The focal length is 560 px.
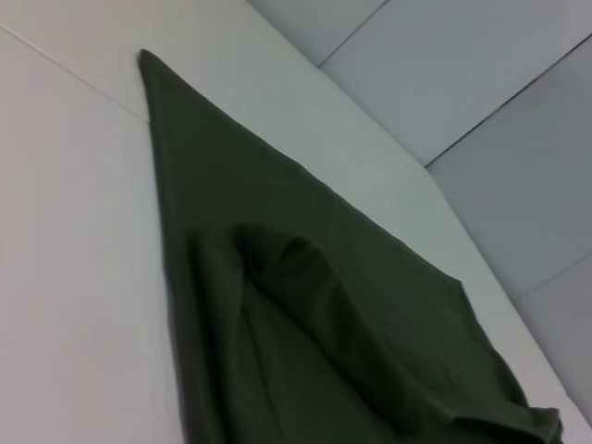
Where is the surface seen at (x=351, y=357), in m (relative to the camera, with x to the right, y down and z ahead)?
(0.041, 0.086, 0.367)

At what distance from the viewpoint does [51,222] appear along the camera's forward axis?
256mm

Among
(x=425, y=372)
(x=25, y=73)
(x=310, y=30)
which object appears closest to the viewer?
(x=25, y=73)

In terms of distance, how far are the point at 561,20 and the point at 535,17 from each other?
0.206 ft

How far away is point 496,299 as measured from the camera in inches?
37.94

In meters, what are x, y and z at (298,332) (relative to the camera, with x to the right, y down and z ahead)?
(0.005, 0.068, 0.356)

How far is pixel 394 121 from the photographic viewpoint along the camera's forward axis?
119.8cm

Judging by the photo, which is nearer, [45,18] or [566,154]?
[45,18]

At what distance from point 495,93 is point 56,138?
1088 mm

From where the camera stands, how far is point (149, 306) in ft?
0.88

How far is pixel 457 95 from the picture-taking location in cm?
118.8

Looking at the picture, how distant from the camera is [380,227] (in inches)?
26.82

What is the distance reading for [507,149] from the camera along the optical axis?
1.19 metres

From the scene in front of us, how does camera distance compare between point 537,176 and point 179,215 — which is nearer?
point 179,215

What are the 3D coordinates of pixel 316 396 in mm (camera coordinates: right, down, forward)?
(16, 99, 328)

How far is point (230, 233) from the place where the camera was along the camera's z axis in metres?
0.36

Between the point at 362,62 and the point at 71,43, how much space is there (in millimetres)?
782

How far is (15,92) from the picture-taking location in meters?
0.30

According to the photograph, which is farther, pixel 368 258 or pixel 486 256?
pixel 486 256

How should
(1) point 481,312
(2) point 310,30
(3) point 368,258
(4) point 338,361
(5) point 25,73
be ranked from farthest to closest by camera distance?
(2) point 310,30, (1) point 481,312, (3) point 368,258, (4) point 338,361, (5) point 25,73

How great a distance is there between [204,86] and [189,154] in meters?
0.15

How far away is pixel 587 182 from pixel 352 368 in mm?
872

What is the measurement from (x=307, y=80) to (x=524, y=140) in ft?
1.73
